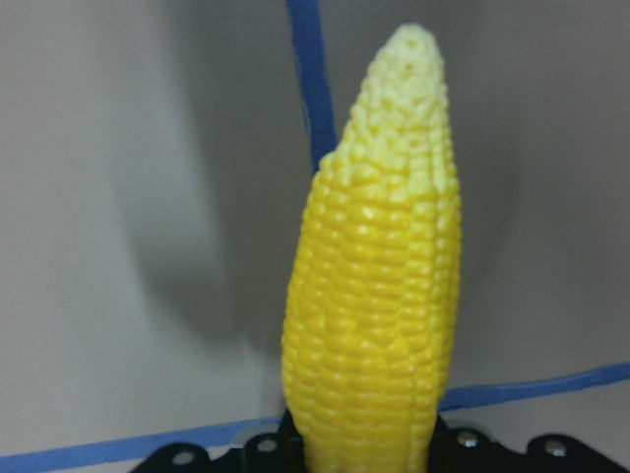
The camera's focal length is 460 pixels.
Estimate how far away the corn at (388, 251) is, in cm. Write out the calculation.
True size ≈ 4.0 cm
Endpoints: (299, 241), (457, 259)
Size in the image = sqrt((457 - 299)^2 + (259 - 241)^2) = 159 px
Distance from the camera = focal length * true size / size in the image = 460 * 4.0 / 159 = 11.6 cm
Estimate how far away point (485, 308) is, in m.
0.19
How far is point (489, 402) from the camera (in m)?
0.20
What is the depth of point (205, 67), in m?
0.16
